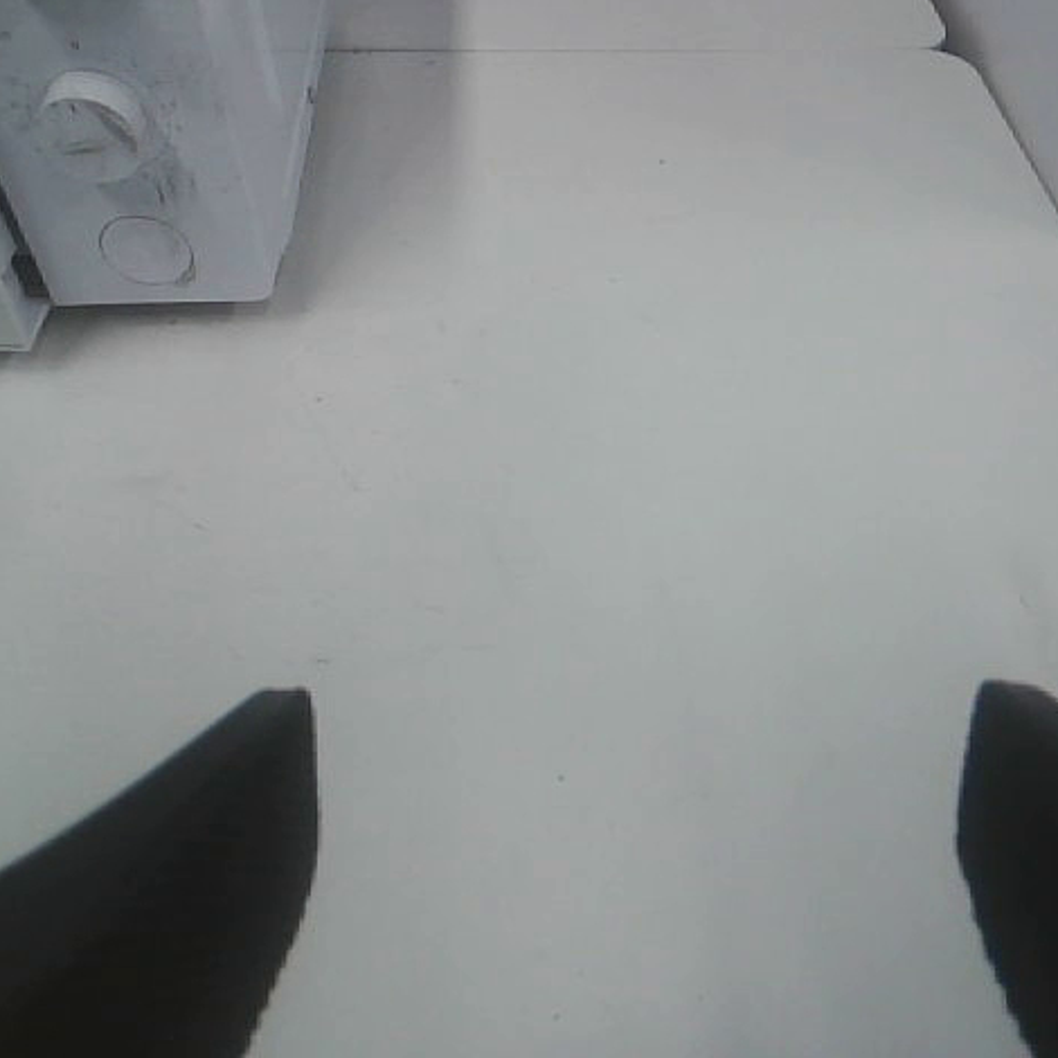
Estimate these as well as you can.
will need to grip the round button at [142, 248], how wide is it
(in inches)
About 1.4in

